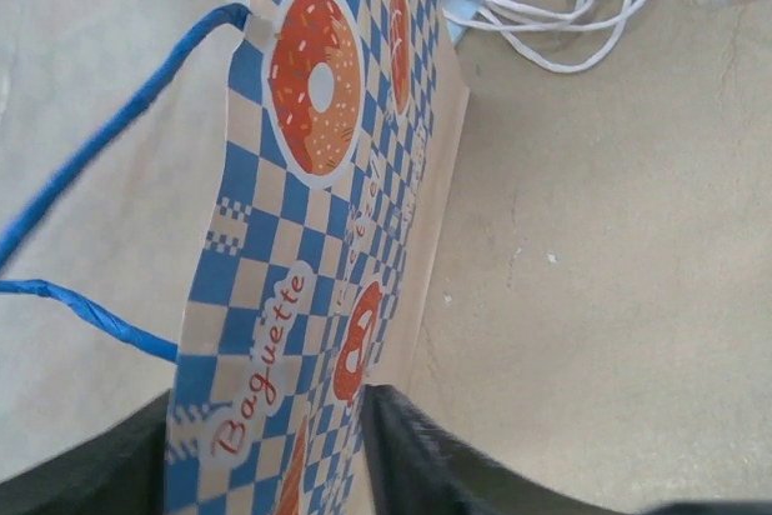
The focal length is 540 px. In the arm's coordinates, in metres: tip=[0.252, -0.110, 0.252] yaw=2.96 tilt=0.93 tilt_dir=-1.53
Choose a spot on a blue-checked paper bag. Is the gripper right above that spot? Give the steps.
Blue-checked paper bag: at (334, 74)
Spot straight below the gripper: (395, 364)
Offset right in the image ≈ 0.014 m (as if seen from straight overhead; perspective puts the point's pixel left of the landing spot)
Offset up in the image ≈ 0.092 m
Image right, in the arm's axes = (cos(yaw), sin(yaw)) = (cos(2.96), sin(2.96)) = (-0.984, 0.181)
Image up, in the arm's axes = (-sin(yaw), cos(yaw)) = (-0.181, -0.984)
Move = offset right * image right + offset up * image up = 0.014 * (-0.984, 0.181) + 0.092 * (-0.181, -0.984) = (-0.030, -0.088) m
Goal = tip + move = (0.252, -0.110) + (-0.030, -0.088) = (0.222, -0.198) m
Distance to move = sqrt((-0.030)^2 + (-0.088)^2) = 0.093 m
Lined up (within 0.02 m)? 0.093 >= 0.02, so no
